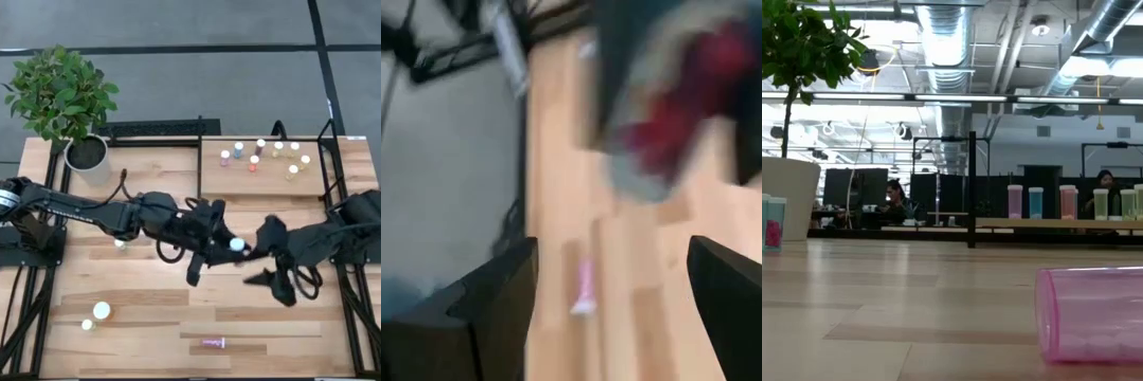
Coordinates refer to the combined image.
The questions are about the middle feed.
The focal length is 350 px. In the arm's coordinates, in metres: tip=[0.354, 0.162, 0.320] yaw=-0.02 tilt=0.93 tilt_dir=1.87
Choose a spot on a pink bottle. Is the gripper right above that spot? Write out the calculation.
Pink bottle: at (584, 289)
Where the gripper would land: (708, 342)
Gap right in the picture ~ -0.138 m
Gap up in the picture ~ 0.065 m
Picture right, in the arm's axes = (cos(yaw), sin(yaw)) = (cos(-0.02), sin(-0.02)) = (1.000, -0.020)
Picture up, in the arm's axes = (-sin(yaw), cos(yaw)) = (0.020, 1.000)
Move = gap right * picture right + gap up * picture up = -0.138 * (1.000, -0.020) + 0.065 * (0.020, 1.000) = (-0.137, 0.068) m
Target = tip + move = (0.354, 0.162) + (-0.137, 0.068) = (0.217, 0.230) m
Distance to move = sqrt((-0.137)**2 + 0.068**2) = 0.153 m
Lined up (within 0.02 m)? 0.153 >= 0.02, so no
